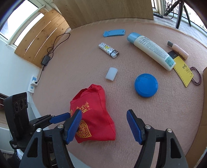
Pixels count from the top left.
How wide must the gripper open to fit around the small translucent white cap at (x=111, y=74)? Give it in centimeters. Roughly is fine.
2 cm.
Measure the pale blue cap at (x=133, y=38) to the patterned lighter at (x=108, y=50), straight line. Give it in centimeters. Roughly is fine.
8 cm.
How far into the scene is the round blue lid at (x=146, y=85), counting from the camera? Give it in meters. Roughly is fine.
0.14 m.
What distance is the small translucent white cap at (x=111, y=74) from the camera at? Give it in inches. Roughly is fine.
7 in.
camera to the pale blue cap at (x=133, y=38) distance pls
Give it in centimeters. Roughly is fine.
17 cm.
